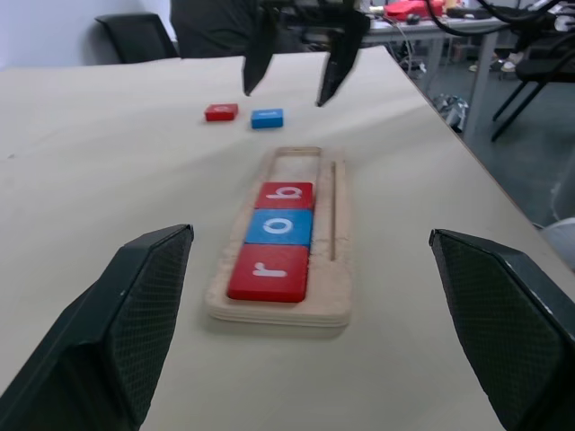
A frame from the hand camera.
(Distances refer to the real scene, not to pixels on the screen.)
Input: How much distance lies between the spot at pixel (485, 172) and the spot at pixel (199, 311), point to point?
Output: 20.2 cm
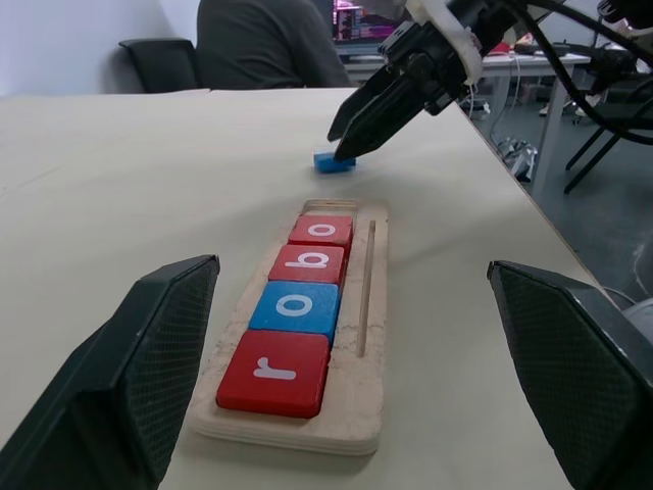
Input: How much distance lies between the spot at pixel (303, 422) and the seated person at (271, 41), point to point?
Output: 99.8 cm
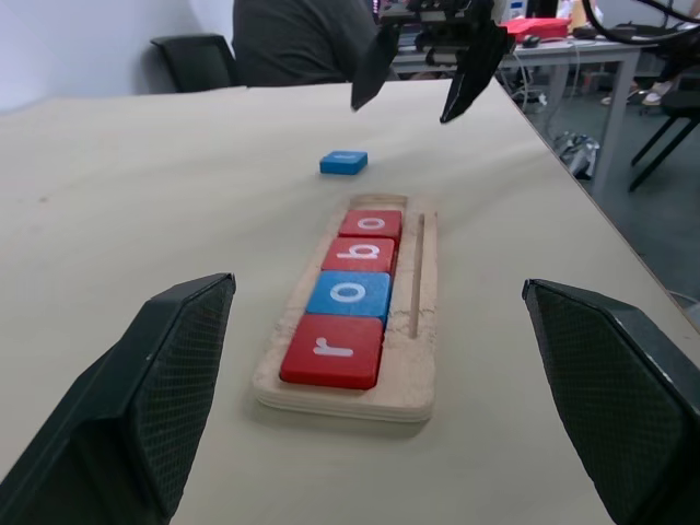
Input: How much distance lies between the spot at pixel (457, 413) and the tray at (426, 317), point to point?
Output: 3.8 cm
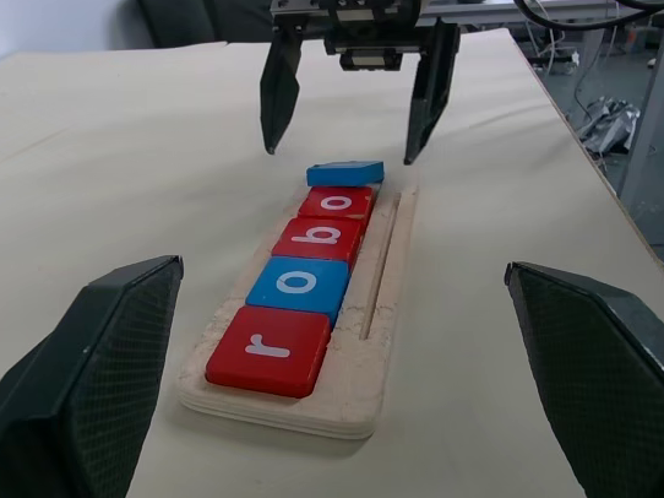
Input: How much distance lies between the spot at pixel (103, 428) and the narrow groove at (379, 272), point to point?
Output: 12.3 cm
